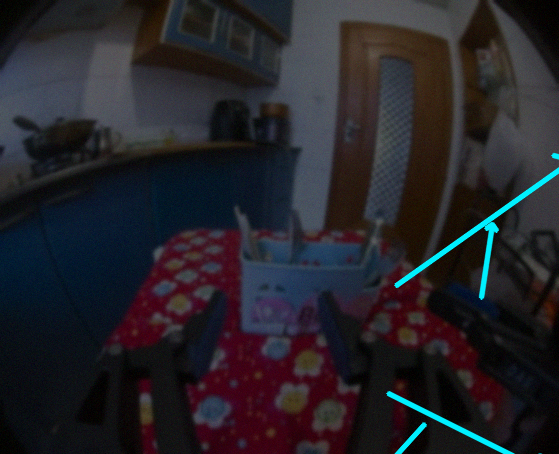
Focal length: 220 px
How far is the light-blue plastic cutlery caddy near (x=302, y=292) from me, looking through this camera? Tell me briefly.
Approximately 9.5 inches.
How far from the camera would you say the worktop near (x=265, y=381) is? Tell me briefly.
It's about 8.0 inches away.
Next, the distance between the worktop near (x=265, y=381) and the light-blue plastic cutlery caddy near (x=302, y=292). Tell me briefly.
The distance is about 4.4 inches.
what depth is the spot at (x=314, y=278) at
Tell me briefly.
9.3 inches or so.
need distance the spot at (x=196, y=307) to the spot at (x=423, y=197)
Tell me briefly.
Around 62.1 inches, point to point.
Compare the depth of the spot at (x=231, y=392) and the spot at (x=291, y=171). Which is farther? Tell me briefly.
It would be the spot at (x=291, y=171).
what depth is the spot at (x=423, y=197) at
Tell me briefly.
Around 49.8 inches.
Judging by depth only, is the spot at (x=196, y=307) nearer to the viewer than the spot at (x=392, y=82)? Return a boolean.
true
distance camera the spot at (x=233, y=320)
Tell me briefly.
Around 12.0 inches.
